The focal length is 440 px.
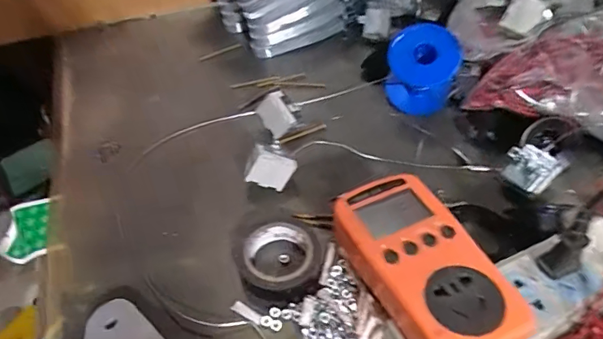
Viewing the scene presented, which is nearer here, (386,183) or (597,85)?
(386,183)

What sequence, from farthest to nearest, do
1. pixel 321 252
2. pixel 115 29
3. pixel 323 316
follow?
pixel 115 29 > pixel 321 252 > pixel 323 316

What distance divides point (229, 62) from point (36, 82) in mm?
382

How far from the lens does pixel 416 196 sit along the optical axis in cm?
29.6

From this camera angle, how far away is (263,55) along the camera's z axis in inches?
21.61

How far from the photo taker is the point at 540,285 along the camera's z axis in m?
0.281

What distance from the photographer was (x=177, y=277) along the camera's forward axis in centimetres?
33.1

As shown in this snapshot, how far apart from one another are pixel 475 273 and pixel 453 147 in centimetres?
18.3

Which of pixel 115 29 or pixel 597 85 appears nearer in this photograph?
pixel 597 85

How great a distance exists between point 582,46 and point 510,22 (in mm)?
65

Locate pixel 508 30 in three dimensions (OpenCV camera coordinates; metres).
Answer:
(0.197, -0.132, 0.414)

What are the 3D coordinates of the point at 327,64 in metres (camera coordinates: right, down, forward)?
(0.033, -0.134, 0.555)

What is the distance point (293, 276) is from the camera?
1.026 feet

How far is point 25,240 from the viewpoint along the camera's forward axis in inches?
14.49

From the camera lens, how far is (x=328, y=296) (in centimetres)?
31.3

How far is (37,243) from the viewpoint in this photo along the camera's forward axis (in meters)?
0.359

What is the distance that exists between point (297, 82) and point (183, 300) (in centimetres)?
28.3

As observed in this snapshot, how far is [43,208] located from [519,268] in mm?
382

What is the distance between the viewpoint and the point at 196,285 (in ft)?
1.073

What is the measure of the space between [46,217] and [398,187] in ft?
0.978

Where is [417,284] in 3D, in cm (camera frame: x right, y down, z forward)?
(6.6, 6.6, 24.9)

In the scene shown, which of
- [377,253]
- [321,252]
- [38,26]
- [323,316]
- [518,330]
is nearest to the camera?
[518,330]

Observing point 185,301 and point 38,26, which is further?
point 38,26
